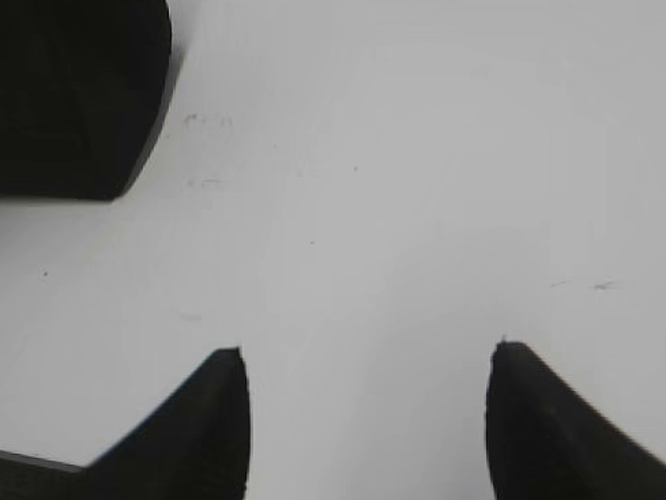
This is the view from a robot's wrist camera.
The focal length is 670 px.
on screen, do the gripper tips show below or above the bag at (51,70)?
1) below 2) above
1
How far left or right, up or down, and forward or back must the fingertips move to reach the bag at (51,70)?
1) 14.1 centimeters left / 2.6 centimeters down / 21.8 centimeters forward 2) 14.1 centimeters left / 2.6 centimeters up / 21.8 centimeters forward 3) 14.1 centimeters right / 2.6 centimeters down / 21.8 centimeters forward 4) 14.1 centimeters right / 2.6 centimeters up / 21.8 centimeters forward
2
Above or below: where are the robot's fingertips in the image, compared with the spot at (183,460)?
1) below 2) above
2
